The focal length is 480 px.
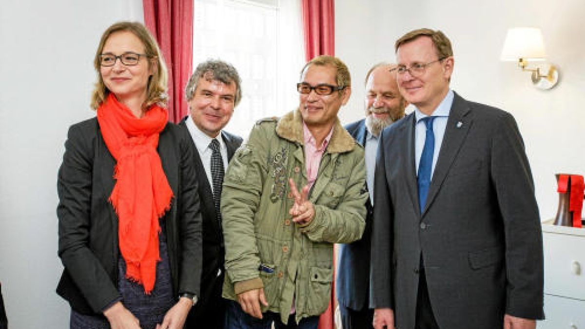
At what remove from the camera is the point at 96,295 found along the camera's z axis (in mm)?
1312

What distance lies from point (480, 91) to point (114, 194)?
312 cm

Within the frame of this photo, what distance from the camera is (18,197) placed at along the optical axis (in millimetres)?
2113

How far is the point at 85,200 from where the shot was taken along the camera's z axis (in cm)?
136

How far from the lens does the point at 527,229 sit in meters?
1.51

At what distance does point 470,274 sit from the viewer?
1.55 meters

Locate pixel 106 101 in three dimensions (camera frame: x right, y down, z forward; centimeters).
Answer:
(-59, -20, 150)

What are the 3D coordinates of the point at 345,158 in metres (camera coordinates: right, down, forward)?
(0.19, -0.02, 1.74)

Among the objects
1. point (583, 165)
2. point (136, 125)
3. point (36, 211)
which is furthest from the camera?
point (583, 165)

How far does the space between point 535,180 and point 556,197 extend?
7.4 inches

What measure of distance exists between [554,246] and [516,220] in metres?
1.56

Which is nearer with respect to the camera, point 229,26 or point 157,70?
point 157,70

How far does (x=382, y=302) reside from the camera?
174 cm

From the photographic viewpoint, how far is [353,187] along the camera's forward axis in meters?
1.72

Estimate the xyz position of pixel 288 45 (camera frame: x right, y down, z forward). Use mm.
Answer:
(-33, -938, 3771)

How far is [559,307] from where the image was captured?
9.09 feet

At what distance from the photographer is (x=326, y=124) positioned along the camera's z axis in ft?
5.84

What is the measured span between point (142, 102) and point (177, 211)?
1.22ft

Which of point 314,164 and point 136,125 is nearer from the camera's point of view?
point 136,125

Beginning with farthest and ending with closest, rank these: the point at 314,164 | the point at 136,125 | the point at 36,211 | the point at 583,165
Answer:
the point at 583,165
the point at 36,211
the point at 314,164
the point at 136,125

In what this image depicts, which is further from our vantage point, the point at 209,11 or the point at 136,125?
the point at 209,11

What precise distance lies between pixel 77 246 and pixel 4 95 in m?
1.09

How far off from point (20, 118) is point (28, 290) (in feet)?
2.54
